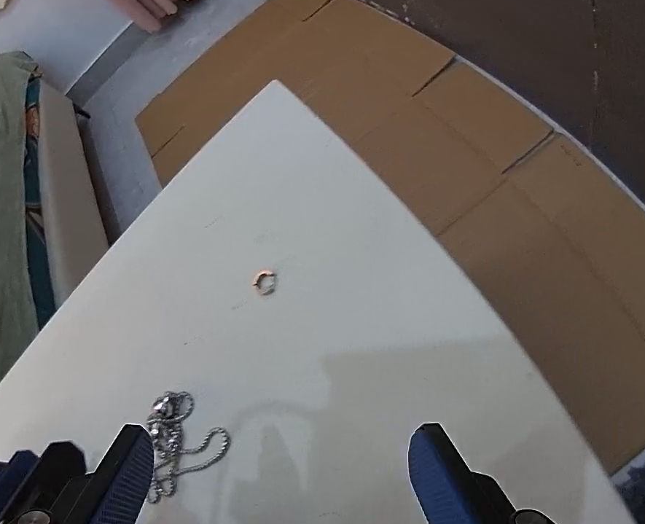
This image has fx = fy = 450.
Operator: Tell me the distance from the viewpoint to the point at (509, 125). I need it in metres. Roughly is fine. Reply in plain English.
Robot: Relative to the camera, the point at (509, 125) sits at a depth of 0.69 m.
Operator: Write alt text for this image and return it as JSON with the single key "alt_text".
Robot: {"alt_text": "View from above of a white table corner holding a small ring and a silver-coloured chain, with black and blue gripper fingers in the foreground and brown cardboard on the floor."}
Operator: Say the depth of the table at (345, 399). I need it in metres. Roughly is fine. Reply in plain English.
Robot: From the lens, the table at (345, 399) is about 0.19 m away.
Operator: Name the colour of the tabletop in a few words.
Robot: White
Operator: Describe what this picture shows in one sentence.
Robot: A small ring and a silver-coloured beaded chain lie on a white tabletop, with two dark gripper fingers at the bottom edge and flattened cardboard on the floor beyond.
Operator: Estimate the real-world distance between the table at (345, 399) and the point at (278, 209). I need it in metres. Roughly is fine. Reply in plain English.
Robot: The direct distance between the table at (345, 399) and the point at (278, 209) works out to 0.11 m.
